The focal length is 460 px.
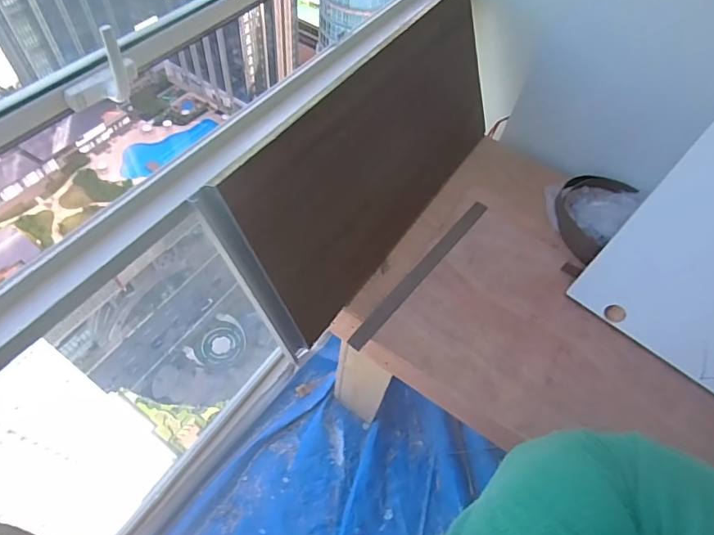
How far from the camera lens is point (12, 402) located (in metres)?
1.35

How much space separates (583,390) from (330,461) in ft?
2.50

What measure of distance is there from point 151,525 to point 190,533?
0.10 meters

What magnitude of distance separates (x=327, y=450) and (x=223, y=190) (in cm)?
96.6

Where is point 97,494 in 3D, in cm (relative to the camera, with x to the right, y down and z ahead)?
(-78.3, 68.3, 137.4)

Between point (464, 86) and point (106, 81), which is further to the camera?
point (464, 86)

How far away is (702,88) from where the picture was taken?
0.87 m

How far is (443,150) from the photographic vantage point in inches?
40.41

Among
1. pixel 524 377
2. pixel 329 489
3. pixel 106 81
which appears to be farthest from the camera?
pixel 329 489

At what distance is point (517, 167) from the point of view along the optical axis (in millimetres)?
1125

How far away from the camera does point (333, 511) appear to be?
1243 mm

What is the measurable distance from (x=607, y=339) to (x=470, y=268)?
0.28m

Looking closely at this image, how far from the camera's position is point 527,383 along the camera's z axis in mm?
807

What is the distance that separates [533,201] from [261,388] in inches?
35.35

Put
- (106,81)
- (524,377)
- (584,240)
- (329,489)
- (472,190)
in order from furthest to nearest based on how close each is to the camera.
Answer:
(329,489)
(472,190)
(584,240)
(524,377)
(106,81)

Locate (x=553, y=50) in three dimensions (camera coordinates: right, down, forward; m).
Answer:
(0.451, -0.502, 1.079)

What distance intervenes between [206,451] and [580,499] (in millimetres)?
1268

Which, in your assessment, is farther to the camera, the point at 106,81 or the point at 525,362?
the point at 525,362

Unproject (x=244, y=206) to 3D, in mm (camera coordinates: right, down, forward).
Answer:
(-153, -83, 625)

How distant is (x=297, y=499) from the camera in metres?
1.25

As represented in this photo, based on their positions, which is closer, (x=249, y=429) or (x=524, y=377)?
(x=524, y=377)

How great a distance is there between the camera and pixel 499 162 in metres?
1.12

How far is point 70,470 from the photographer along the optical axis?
136.1cm
